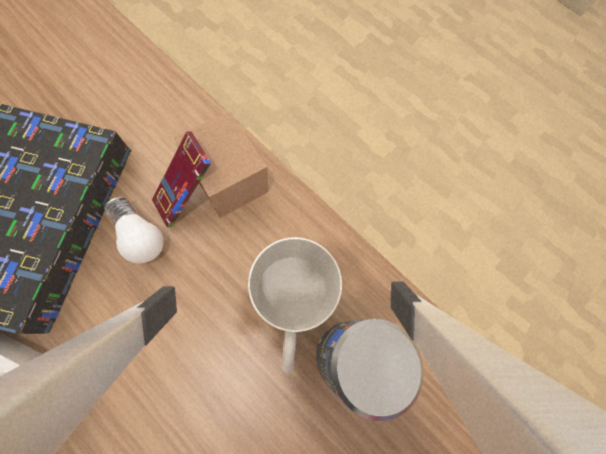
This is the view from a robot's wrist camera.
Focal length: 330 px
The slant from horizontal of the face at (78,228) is 90 degrees.
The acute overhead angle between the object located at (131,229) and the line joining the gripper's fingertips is 54 degrees.
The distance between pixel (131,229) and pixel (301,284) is 189 millimetres.
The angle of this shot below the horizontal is 72 degrees.
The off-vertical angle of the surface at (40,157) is 90 degrees.
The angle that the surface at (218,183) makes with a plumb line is 90 degrees.
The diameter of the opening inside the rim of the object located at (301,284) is 83 millimetres.
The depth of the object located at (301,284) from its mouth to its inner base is 69 millimetres.
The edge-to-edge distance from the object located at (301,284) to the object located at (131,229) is 108 millimetres.
